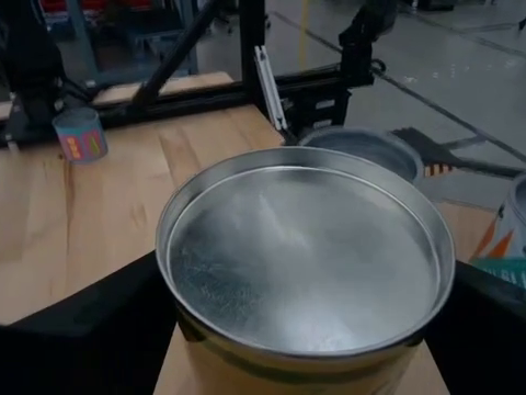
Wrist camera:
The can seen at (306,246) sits 0.012 m from the gripper's fingertips.
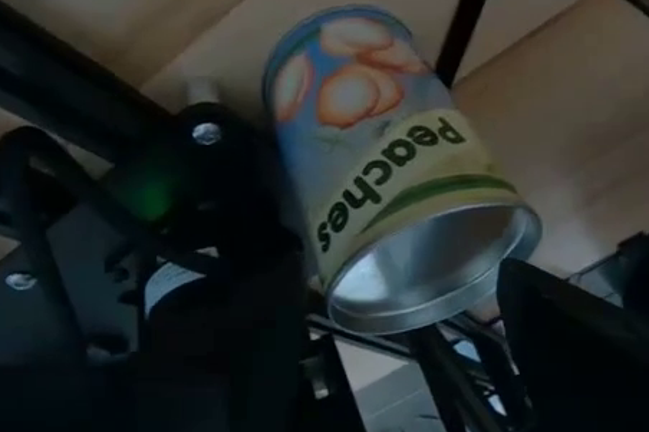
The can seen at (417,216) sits 0.017 m from the gripper's fingertips.
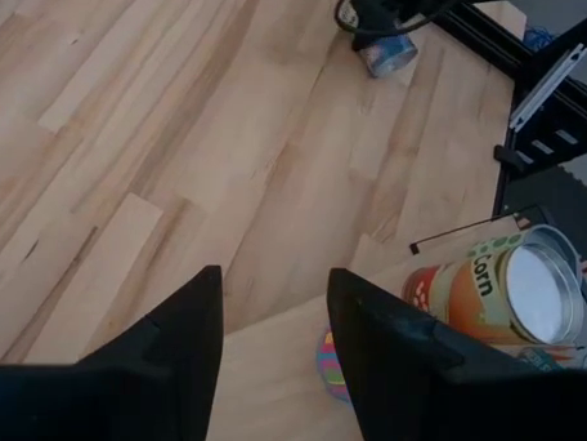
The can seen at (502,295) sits 0.227 m from the gripper's fingertips.
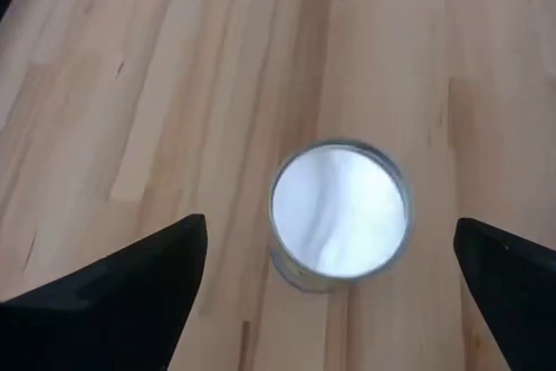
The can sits 0.064 m from the gripper's fingertips.
